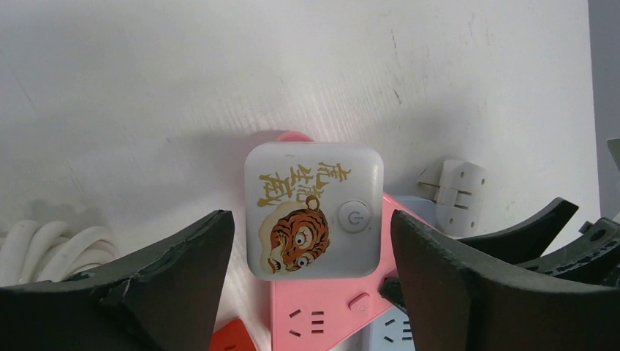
<question>In which direction and by how much should the end effector translate sideways to align with the light blue power strip at (x=386, y=334)? A rough figure will do.</question>
<answer>0.06 meters to the right, roughly.</answer>
